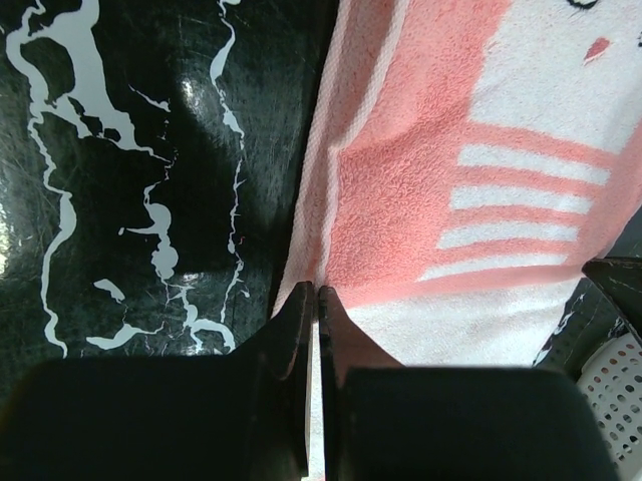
Distance from camera: which is greater, pixel column 158, row 230 or pixel column 603, row 165?
pixel column 603, row 165
In the actual world, pixel column 158, row 230 is how far from pixel column 506, row 291? Round it. Say it as you would aloud.
eight inches
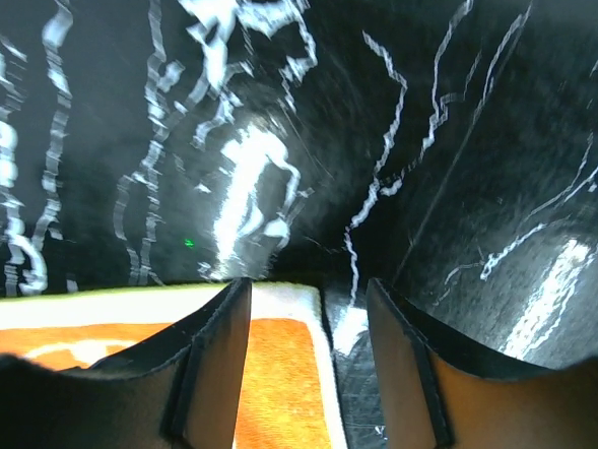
Distance from camera: which is greater, pixel column 152, row 215 or pixel column 412, row 153?
pixel column 152, row 215
In the actual world, pixel column 165, row 215 is how far from pixel column 528, row 148? Round it. Say it as you would aloud.
five inches
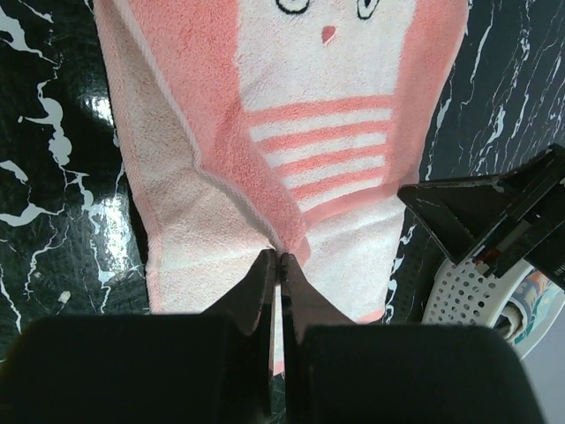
Distance from camera: which is greater, pixel column 155, row 79 or pixel column 550, row 111?
pixel column 550, row 111
In the actual world, pixel column 550, row 111 is how far from pixel column 213, row 269? Round it. Say it as you would aloud.
twenty inches
